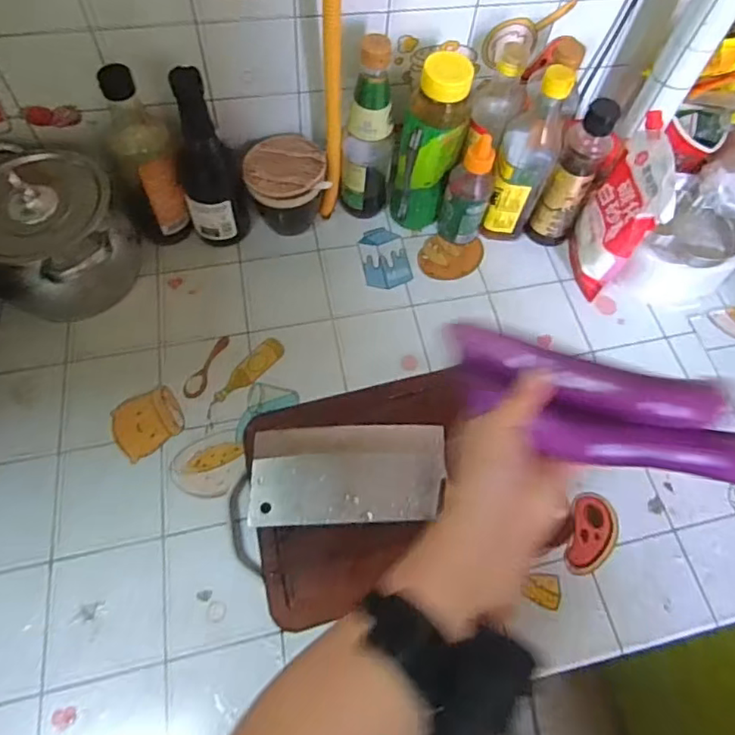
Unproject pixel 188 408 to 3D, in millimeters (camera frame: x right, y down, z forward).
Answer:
(-192, 35, 658)

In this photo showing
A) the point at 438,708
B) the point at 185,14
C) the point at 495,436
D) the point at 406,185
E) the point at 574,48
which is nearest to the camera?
the point at 438,708

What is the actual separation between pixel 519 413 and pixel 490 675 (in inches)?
5.91

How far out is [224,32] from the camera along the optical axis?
21.51 inches

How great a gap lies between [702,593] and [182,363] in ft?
1.900

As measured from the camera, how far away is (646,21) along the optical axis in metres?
0.652

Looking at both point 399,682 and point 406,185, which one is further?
point 406,185

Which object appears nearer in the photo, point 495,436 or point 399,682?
point 399,682

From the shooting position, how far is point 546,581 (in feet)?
2.023

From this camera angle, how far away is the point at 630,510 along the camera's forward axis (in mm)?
643

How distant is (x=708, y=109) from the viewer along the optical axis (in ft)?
2.159

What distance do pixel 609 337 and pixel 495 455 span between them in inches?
15.32

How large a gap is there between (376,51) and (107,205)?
323 mm

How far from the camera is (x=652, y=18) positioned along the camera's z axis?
643mm

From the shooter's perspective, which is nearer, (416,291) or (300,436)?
(300,436)

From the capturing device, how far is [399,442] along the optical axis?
0.615 meters

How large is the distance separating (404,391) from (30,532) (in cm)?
38.1

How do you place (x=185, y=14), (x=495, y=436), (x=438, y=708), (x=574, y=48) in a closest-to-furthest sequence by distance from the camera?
(x=438, y=708)
(x=495, y=436)
(x=185, y=14)
(x=574, y=48)

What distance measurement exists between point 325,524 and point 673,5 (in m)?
0.693

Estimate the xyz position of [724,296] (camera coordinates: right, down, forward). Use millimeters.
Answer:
(460, -98, 743)

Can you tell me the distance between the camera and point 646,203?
24.08 inches

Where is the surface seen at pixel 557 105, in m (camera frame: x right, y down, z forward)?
(0.202, -0.278, 0.572)

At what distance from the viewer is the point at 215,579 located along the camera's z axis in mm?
597
